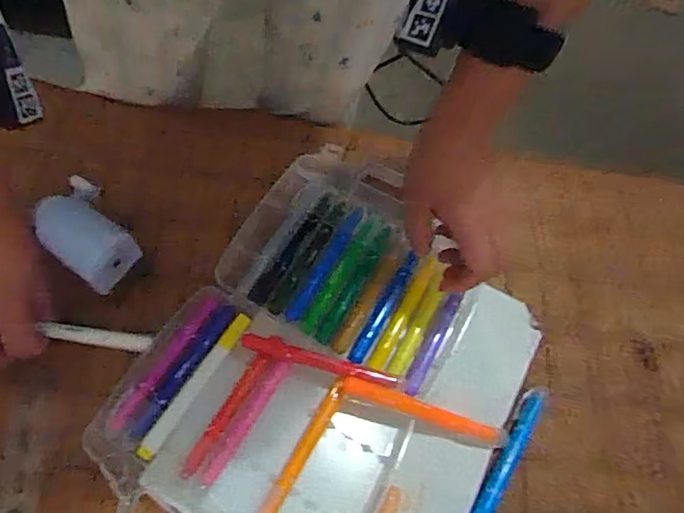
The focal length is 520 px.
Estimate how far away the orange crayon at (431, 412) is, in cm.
39.4
